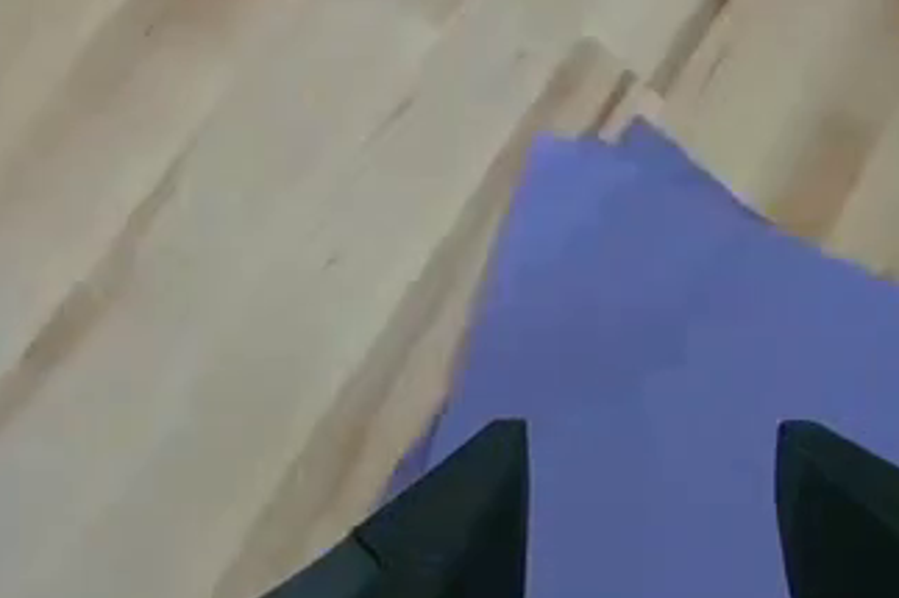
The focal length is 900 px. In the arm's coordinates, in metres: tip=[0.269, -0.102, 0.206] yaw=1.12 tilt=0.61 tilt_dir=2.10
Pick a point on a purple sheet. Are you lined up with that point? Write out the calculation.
Purple sheet: at (674, 329)
Where the gripper would land if lowered vertically: (368, 441)
Error right in the picture ≈ 0.115 m
Error up in the picture ≈ 0.042 m
Picture right, in the arm's axes = (cos(yaw), sin(yaw)) = (cos(1.12), sin(1.12)) = (0.436, 0.900)
Picture up, in the arm's axes = (-sin(yaw), cos(yaw)) = (-0.900, 0.436)
Move = error right × picture right + error up × picture up = 0.115 × (0.436, 0.900) + 0.042 × (-0.900, 0.436) = (0.012, 0.122) m
Goal = tip + move = (0.269, -0.102) + (0.012, 0.122) = (0.281, 0.020) m
Length of the move = √(0.012² + 0.122²) = 0.123 m
Lined up (within 0.02 m)? 0.123 ≥ 0.02, so no
